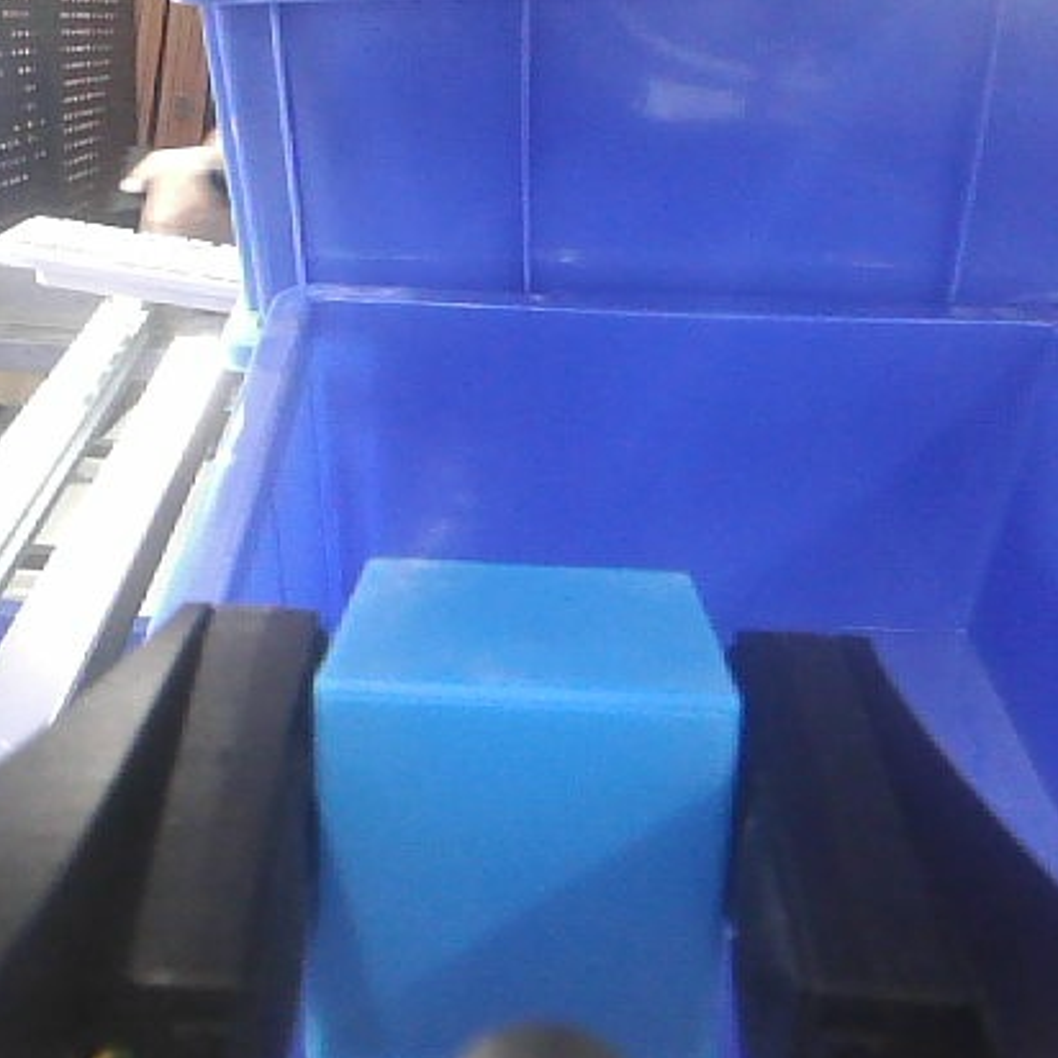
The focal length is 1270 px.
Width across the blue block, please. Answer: Approx. 34 millimetres
